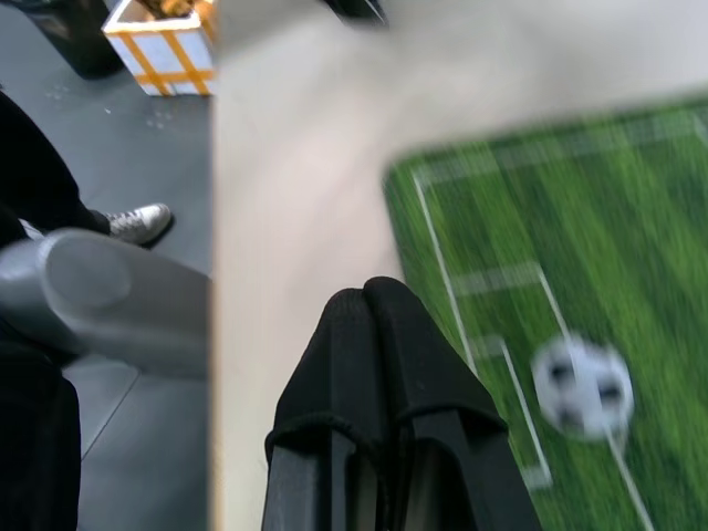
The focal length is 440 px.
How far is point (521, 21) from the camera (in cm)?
20.4
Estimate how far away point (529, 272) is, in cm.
14.1
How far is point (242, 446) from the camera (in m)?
0.129
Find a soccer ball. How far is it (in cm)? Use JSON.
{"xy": [581, 378], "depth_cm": 12.4}
